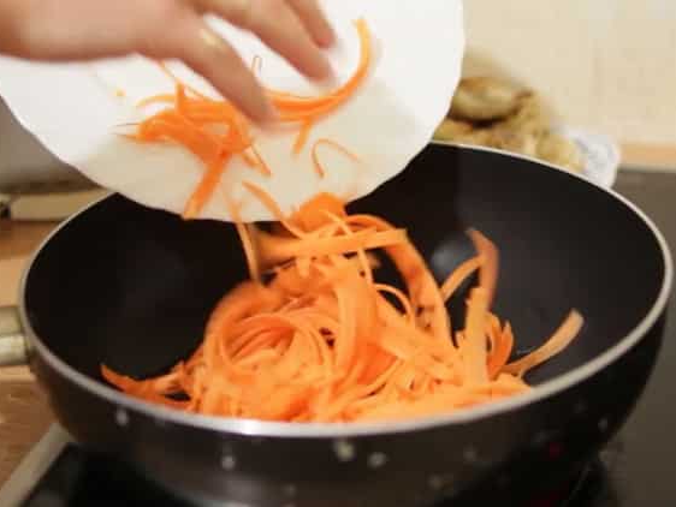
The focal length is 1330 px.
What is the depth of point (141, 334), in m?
0.67
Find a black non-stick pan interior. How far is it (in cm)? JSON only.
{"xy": [443, 194], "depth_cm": 71.0}
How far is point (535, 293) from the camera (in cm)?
67.8
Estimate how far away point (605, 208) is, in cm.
64.0
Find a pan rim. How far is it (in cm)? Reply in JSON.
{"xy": [363, 425], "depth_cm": 48.6}
